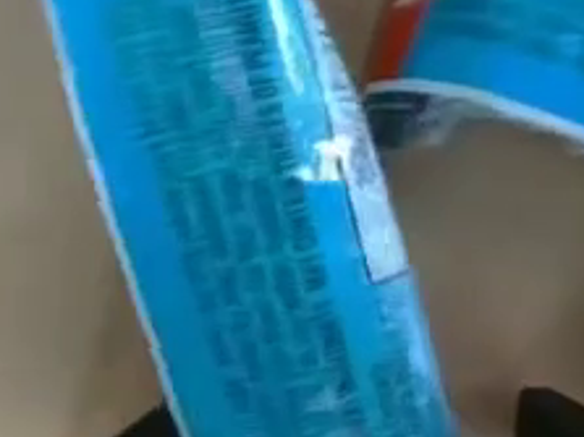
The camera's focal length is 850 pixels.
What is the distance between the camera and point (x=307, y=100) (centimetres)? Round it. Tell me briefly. In camera coordinates, point (x=307, y=100) has a depth of 8 cm.
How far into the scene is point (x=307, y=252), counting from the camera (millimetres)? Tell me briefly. Relative to the camera, point (x=307, y=252) sits at a depth of 82 mm.
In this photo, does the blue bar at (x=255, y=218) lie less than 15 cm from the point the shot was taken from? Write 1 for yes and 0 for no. 1
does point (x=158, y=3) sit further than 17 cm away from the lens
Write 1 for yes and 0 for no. 0
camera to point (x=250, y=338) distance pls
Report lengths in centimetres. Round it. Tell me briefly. The camera is separated from point (x=250, y=338) by 8 cm.
